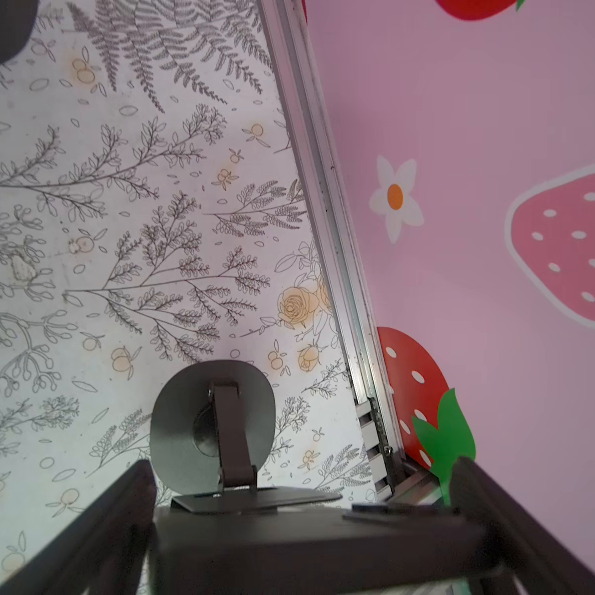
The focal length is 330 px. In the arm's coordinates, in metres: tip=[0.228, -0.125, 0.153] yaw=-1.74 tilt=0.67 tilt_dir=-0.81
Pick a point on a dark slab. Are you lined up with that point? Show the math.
Dark slab: pixel (306, 546)
Where the gripper would land if it went straight down: (298, 480)
Error right in the picture ≈ -0.015 m (as if seen from straight overhead; perspective puts the point's pixel right of the landing spot)
Error up in the picture ≈ 0.007 m (as if seen from straight overhead; perspective puts the point's pixel below the landing spot)
Picture right, in the arm's axes = (cos(yaw), sin(yaw)) = (cos(-1.74), sin(-1.74)) = (-0.168, -0.986)
Picture up, in the arm's axes = (-sin(yaw), cos(yaw)) = (0.986, -0.168)
Move = error right × picture right + error up × picture up = -0.015 × (-0.168, -0.986) + 0.007 × (0.986, -0.168) = (0.009, 0.014) m
New position = tip + move = (0.228, -0.125) + (0.009, 0.014) = (0.237, -0.111) m
Distance to move = √(0.009² + 0.014²) = 0.017 m
Lined up (within 0.02 m)? 0.017 < 0.02, so yes
